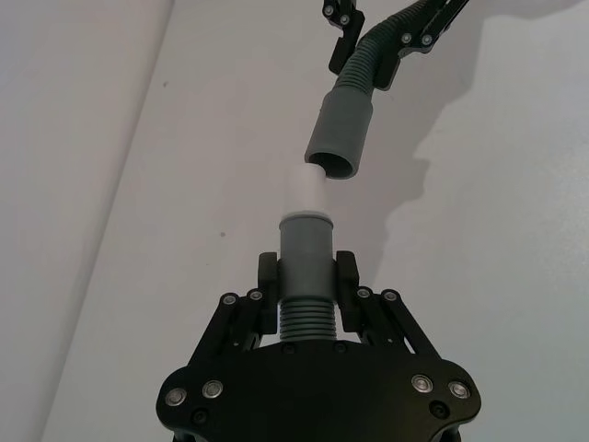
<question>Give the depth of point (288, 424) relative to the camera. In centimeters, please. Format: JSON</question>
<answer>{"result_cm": 8.4}</answer>
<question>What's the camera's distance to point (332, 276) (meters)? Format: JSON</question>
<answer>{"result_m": 0.148}</answer>
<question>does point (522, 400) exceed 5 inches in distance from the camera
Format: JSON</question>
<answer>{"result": true}</answer>
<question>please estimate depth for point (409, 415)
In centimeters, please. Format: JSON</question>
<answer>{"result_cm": 8.5}</answer>
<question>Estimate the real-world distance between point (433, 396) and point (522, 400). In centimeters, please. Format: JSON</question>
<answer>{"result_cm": 14.1}</answer>
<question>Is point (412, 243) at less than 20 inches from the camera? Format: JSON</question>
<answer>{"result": true}</answer>
